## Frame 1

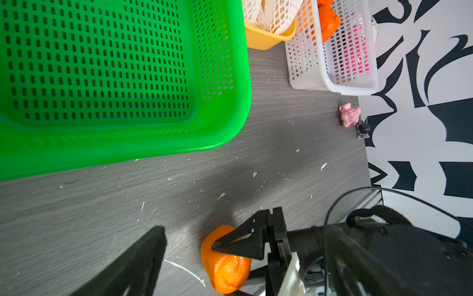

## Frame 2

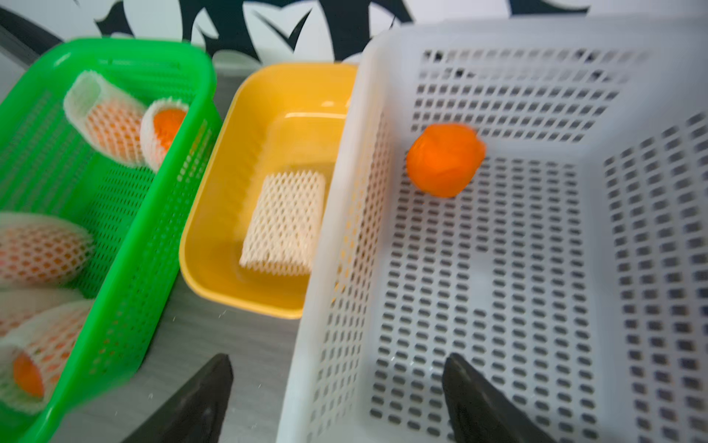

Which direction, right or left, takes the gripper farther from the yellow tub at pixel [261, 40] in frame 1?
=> left
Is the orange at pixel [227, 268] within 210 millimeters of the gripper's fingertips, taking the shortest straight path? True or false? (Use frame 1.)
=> true
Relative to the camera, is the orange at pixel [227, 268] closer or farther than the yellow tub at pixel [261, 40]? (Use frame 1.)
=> closer
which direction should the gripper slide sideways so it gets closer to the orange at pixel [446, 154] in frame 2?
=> right
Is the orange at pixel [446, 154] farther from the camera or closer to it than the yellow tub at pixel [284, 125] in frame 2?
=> closer
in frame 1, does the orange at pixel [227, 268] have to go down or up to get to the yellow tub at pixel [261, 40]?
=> up
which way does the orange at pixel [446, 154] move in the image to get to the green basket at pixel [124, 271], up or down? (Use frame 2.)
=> down
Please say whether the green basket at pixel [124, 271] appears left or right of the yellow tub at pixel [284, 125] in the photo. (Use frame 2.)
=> left
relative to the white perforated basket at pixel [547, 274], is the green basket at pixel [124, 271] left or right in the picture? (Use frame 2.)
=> left
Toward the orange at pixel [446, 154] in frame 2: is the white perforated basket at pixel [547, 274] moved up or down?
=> up
